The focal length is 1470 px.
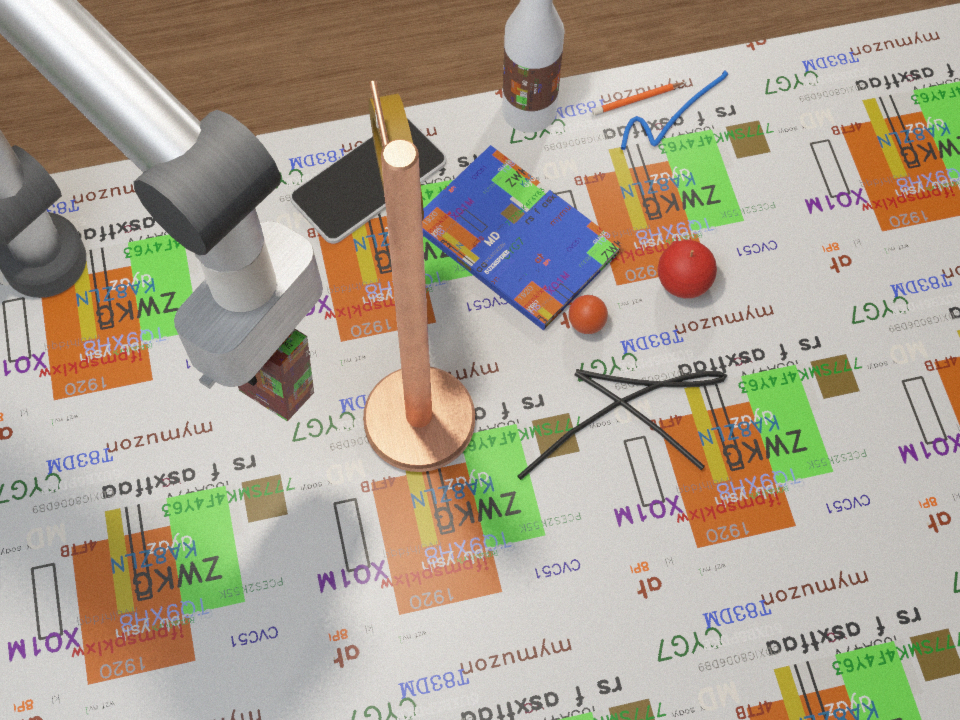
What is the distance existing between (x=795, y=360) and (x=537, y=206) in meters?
0.309

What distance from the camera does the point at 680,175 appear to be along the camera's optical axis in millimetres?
1573

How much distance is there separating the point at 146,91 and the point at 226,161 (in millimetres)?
68

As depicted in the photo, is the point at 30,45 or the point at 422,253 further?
the point at 422,253

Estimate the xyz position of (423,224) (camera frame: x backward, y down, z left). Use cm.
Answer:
(-152.8, -14.1, 5.9)

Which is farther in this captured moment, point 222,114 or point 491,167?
point 491,167

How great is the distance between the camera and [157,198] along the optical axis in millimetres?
941

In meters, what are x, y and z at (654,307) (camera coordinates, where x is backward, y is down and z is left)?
(-1.505, -0.054, -0.179)

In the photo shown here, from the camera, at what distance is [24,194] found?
1377 millimetres

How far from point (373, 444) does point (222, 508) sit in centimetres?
15.7

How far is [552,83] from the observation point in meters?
1.527

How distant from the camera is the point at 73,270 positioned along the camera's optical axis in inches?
58.70

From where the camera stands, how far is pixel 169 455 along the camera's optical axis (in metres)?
1.432

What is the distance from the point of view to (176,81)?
2.358m

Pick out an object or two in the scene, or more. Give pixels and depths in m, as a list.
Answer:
- pen [636,98]: 1.606 m

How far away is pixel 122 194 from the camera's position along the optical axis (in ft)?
5.108

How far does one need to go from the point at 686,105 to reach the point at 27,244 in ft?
2.322

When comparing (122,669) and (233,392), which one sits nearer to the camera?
(122,669)
